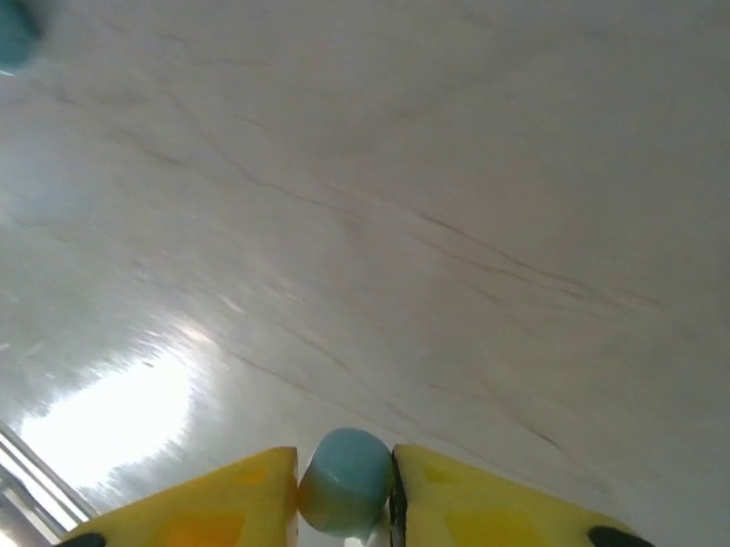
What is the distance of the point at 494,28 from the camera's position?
0.245 ft

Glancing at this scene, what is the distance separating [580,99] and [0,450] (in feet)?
1.143

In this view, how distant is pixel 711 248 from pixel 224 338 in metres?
0.106

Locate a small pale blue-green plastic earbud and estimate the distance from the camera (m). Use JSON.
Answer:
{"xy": [345, 478], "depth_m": 0.088}

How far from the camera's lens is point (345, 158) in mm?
96

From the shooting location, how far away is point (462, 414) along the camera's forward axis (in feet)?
0.348

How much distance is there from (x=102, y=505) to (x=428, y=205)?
0.230 metres

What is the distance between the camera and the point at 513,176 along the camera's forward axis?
82mm

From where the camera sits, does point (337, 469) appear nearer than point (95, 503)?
Yes

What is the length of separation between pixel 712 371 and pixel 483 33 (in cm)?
5.8

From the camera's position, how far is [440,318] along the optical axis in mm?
99

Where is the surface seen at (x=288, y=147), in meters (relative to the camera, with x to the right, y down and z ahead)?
(-0.015, -0.024, 0.101)

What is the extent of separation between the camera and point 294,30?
0.297ft

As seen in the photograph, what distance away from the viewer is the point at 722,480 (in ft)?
0.277

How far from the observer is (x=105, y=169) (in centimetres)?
13.5

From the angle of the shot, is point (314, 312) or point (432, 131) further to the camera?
point (314, 312)

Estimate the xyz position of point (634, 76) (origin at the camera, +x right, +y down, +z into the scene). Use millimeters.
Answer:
(34, -25, 69)

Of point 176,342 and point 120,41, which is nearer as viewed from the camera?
point 120,41
